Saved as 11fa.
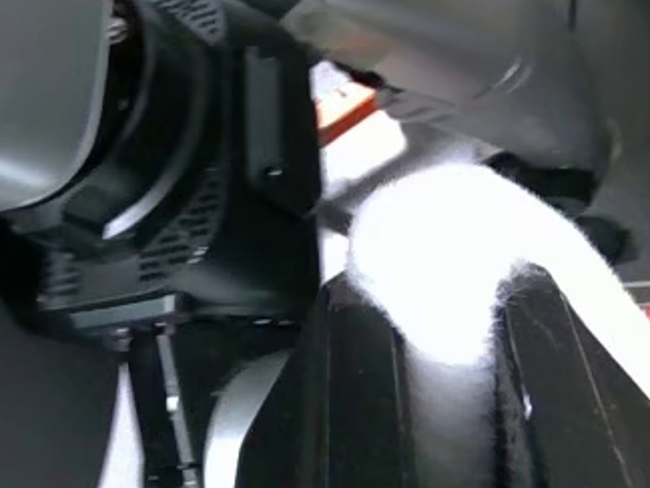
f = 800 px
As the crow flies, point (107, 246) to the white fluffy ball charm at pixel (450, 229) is 3.6 inches.
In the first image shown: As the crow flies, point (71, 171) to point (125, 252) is 1.2 inches.
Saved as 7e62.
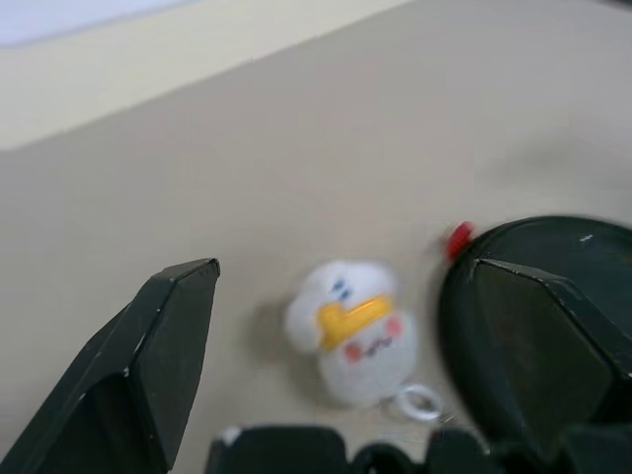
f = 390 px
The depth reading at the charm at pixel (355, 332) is 7.3 inches.
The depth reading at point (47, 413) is 2.2 inches.
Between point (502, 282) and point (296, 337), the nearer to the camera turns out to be point (502, 282).
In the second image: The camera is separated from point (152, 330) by 2.6 inches.
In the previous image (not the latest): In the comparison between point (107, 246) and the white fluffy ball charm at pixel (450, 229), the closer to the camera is the white fluffy ball charm at pixel (450, 229).
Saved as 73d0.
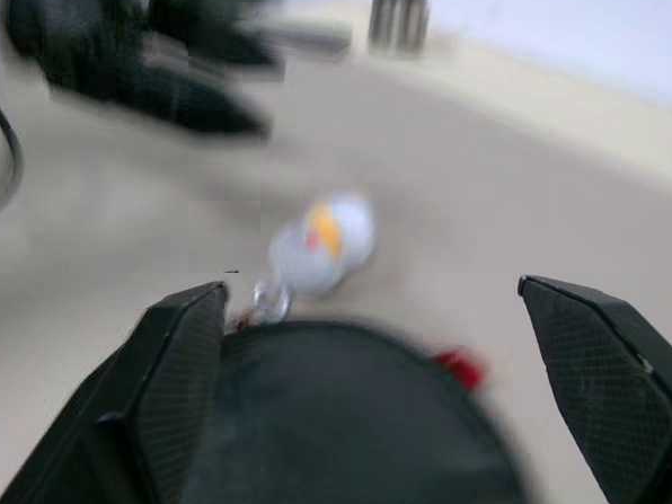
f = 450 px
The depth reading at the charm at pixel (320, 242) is 9.6 inches.
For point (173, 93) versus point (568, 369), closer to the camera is point (568, 369).
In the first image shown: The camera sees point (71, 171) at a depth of 5.2 inches.
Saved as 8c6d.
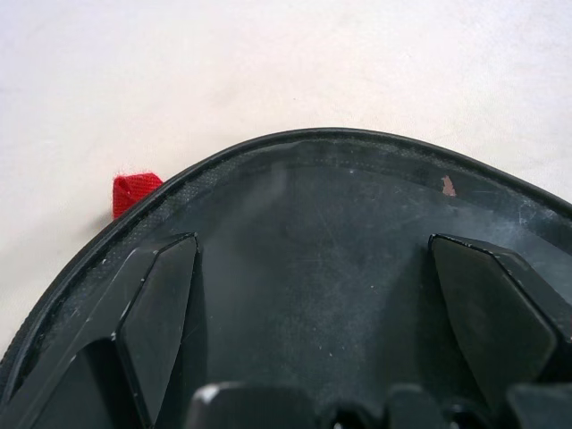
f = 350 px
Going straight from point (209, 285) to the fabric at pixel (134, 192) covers 2.0 inches.
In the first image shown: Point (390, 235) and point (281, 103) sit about 3.6 inches from each other.
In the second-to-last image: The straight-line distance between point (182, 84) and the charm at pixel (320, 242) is 4.1 inches.
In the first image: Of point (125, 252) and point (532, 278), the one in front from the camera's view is point (532, 278).
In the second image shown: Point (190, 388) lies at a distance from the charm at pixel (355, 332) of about 4.6 inches.
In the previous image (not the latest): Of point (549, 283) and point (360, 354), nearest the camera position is point (549, 283).
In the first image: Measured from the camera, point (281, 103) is 6.8 inches away.
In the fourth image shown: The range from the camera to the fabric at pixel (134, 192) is 5.0 inches.
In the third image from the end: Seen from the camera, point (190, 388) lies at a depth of 3.1 inches.
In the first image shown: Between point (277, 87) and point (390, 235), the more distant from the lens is point (277, 87).
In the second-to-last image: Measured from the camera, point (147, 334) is 2.8 inches away.
